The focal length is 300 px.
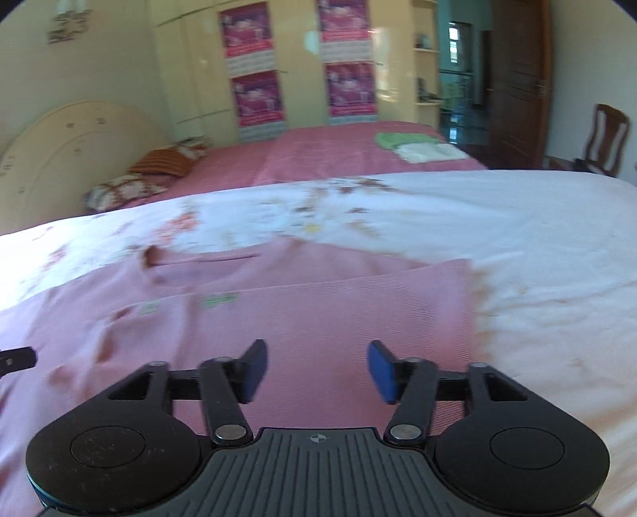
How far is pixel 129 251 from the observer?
14.15 inches

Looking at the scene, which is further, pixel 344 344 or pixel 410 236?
pixel 410 236

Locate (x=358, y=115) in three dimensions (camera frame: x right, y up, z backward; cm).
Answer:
(31.5, 124.1, -210.2)

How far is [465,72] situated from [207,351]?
528.7cm

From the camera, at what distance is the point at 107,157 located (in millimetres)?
1319

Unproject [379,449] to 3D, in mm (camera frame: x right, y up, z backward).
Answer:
(13, -36, -53)

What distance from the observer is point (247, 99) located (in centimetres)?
201.8

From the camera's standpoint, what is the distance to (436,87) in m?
2.188

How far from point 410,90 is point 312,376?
96.53 inches

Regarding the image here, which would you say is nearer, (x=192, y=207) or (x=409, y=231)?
(x=409, y=231)

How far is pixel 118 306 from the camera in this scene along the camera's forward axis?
0.848 feet

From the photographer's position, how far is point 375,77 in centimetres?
190.5

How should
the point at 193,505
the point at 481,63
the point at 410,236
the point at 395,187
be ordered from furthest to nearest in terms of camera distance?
the point at 481,63, the point at 395,187, the point at 410,236, the point at 193,505

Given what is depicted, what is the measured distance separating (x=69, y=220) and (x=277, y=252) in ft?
1.915

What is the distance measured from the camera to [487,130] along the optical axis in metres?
3.503

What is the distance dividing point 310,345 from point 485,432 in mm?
157

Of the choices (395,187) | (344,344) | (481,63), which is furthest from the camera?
(481,63)

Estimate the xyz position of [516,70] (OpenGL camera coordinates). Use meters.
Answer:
(1.853, 1.891, -1.813)

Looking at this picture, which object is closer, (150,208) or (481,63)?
(150,208)

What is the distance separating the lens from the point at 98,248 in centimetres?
38.4

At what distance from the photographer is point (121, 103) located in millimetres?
1408

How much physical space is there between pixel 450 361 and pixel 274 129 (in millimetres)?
2380

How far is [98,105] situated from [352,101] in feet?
5.930
